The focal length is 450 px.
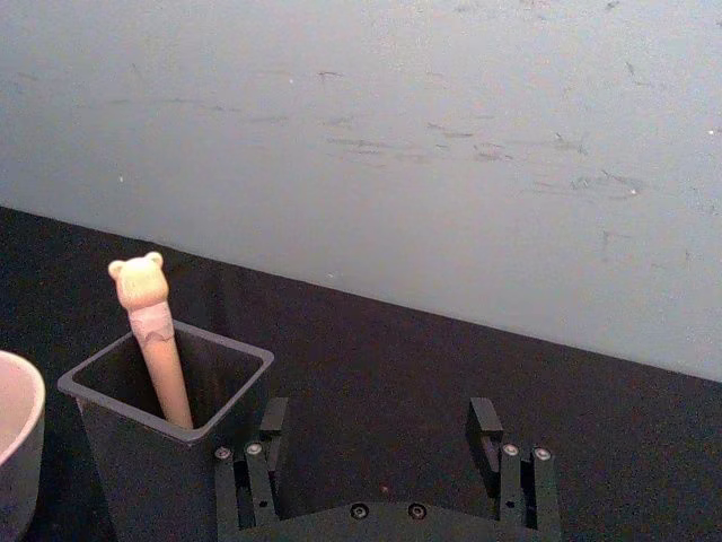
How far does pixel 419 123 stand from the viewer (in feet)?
1.31

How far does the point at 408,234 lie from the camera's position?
1.465 feet

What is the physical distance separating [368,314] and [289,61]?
0.837ft

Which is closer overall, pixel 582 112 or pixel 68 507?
pixel 68 507

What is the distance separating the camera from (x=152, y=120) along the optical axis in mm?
497

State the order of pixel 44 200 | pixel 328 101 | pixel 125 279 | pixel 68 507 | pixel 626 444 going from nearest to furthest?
pixel 125 279
pixel 68 507
pixel 626 444
pixel 328 101
pixel 44 200

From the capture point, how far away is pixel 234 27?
0.42m

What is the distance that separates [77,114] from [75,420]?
39.4 cm

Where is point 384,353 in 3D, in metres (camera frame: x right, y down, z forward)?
(0.023, 0.074, 0.397)

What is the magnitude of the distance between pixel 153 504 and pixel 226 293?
12.39 inches

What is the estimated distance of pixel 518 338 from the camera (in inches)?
16.96

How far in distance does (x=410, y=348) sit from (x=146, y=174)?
376 mm

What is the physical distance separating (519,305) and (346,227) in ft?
0.63

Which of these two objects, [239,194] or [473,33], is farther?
[239,194]

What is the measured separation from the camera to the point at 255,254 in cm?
52.3

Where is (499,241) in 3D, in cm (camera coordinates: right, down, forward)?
(13.3, -2.9, 41.8)

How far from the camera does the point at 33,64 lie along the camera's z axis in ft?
1.72

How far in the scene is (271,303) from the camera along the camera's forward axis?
1.494 ft

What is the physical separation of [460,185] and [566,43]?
0.448 feet

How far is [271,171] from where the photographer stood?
1.547ft

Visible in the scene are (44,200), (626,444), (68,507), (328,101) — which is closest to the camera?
(68,507)

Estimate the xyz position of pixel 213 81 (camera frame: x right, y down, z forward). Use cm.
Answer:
(-14.8, -19.4, 45.2)

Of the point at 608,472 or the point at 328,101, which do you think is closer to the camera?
the point at 608,472
